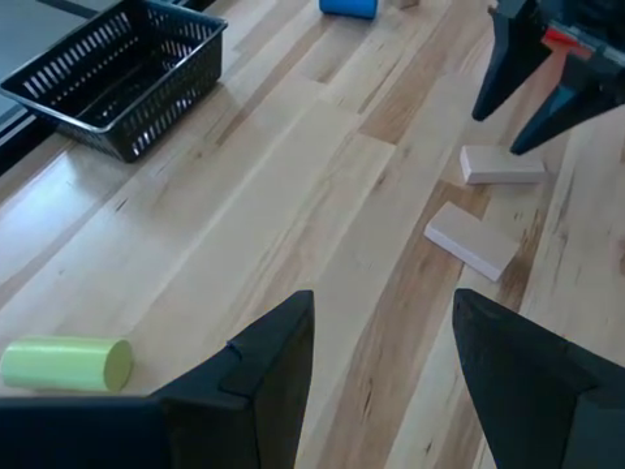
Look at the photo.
Operator: Tell me the sideways offset of the green cylinder at (65, 362) relative to the end effector.
Robot: 0.172 m to the left
Operator: Quick one: in the hand's frame, is the green cylinder at (65, 362) up or down from the tool line, and how far?
Robot: 0.092 m down
Operator: How far forward, along the gripper's axis, is the green cylinder at (65, 362) from the tips of the jaws?
Robot: 0.101 m
